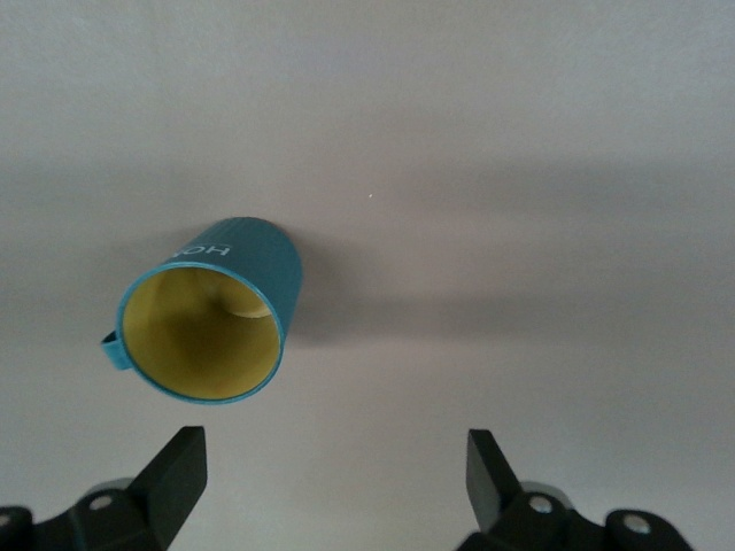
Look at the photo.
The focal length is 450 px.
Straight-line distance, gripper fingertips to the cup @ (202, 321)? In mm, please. Approximately 172 mm.
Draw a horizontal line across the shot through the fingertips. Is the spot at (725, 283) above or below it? The spot at (725, 283) appears above the fingertips in the shot.
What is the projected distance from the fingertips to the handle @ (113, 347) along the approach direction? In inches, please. 3.2 in along the approach axis.
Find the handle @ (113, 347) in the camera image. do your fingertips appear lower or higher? In the camera image, the fingertips appear lower than the handle @ (113, 347).
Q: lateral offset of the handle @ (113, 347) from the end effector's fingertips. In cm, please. It comes to 13.0 cm to the left.
